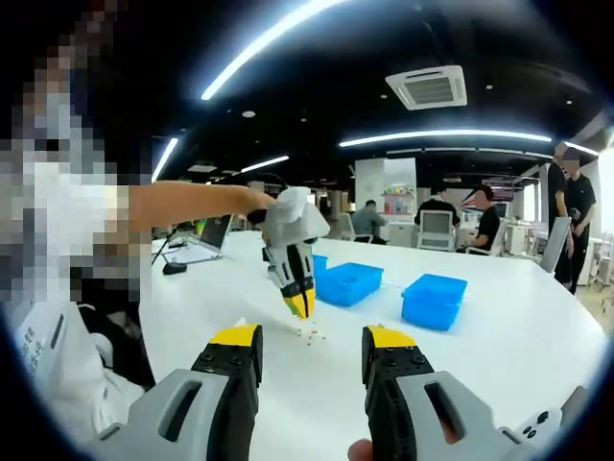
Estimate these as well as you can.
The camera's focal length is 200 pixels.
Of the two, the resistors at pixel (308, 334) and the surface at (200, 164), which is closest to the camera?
The resistors at pixel (308, 334)
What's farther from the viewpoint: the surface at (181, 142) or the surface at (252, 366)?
The surface at (181, 142)
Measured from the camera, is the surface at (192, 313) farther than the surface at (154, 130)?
No
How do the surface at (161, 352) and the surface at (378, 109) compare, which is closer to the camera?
The surface at (161, 352)
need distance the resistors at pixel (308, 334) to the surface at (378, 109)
3.22 m
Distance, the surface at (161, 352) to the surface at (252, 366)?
0.30 m
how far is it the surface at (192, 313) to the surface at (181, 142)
4.58 m
